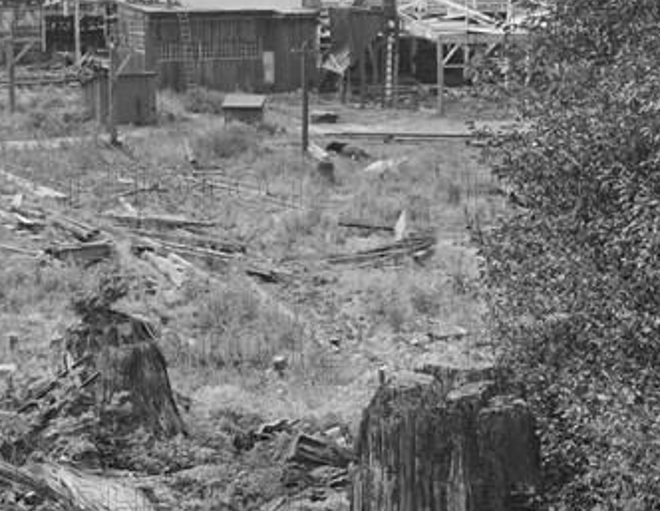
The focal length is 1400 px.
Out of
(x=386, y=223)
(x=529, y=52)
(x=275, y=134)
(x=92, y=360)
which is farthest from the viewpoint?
(x=275, y=134)

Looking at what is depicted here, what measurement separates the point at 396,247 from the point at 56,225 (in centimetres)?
572

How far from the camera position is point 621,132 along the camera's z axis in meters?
8.67

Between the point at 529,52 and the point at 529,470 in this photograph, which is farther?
the point at 529,52

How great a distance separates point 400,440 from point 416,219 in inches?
647

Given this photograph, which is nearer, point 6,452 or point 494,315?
point 494,315

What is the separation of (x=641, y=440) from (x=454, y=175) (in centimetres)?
2157

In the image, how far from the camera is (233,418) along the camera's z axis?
13.1 m

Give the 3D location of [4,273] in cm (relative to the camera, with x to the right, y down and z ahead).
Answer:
(-457, 25, 1956)

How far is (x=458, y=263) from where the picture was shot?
2097cm

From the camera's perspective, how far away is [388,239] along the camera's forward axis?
22.9m

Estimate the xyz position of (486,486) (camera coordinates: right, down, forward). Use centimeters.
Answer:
(89, 132, 806)

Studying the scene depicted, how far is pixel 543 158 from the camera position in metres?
9.49

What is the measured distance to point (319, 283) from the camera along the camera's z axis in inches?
792

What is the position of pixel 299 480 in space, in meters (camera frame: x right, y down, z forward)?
(-0.25, 1.79, 11.15)

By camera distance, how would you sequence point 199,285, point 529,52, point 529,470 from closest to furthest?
point 529,470
point 529,52
point 199,285

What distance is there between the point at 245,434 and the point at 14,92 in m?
30.1

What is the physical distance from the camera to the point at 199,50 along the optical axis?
45847mm

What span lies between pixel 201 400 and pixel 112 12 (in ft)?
135

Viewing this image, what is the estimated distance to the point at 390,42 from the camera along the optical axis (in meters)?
45.6

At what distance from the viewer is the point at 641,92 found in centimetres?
831

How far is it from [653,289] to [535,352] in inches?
39.0
